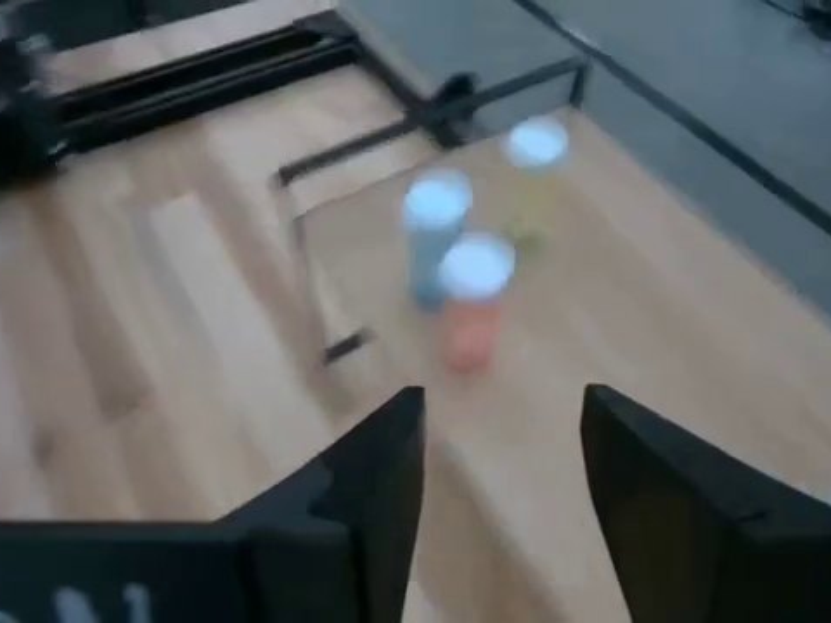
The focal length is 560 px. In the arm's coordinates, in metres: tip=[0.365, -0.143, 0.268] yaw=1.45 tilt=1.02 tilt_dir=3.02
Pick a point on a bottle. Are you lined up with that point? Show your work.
Bottle: pixel (476, 265)
Going straight down, the gripper lands: below the picture
Error right in the picture ≈ -0.001 m
Error up in the picture ≈ 0.097 m
Picture right, in the arm's axes = (cos(yaw), sin(yaw)) = (cos(1.45), sin(1.45)) = (0.121, 0.993)
Picture up, in the arm's axes = (-sin(yaw), cos(yaw)) = (-0.993, 0.121)
Move = error right × picture right + error up × picture up = -0.001 × (0.121, 0.993) + 0.097 × (-0.993, 0.121) = (-0.096, 0.011) m
Target = tip + move = (0.365, -0.143) + (-0.096, 0.011) = (0.269, -0.132) m
Distance to move = √((-0.096)² + 0.011²) = 0.097 m
Lined up (within 0.02 m)? 0.097 ≥ 0.02, so no
